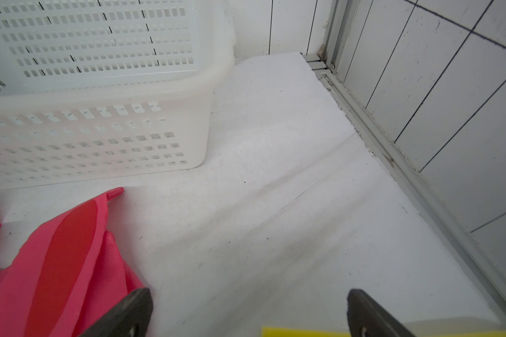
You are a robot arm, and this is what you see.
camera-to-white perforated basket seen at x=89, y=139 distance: 0.16 meters
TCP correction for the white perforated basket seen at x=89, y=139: 0.13 meters to the left and 0.04 meters up
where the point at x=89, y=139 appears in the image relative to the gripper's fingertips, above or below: above
